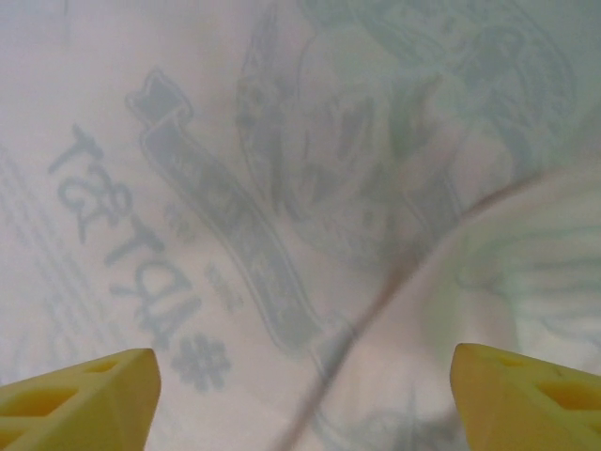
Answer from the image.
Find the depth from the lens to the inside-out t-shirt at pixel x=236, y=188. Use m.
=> 0.140
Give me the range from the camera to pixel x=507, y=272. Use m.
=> 0.125
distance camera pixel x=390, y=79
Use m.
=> 0.130
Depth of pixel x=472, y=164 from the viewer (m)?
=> 0.126
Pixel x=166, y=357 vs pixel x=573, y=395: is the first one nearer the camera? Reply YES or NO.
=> NO.
